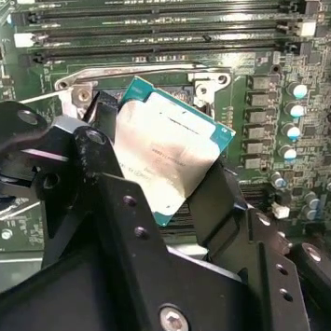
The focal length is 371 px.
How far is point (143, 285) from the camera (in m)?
0.067
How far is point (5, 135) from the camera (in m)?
0.095
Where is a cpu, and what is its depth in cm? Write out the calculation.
Position in the image: (168, 150)
Endpoints: (116, 115), (200, 180)
Size in the image = √((200 - 116)² + (180 - 115)²) = 106 px
True size ≈ 4.4 cm
Depth = focal length · true size / size in the image = 371 · 4.4 / 106 = 15.4 cm
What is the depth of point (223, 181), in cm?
14.1
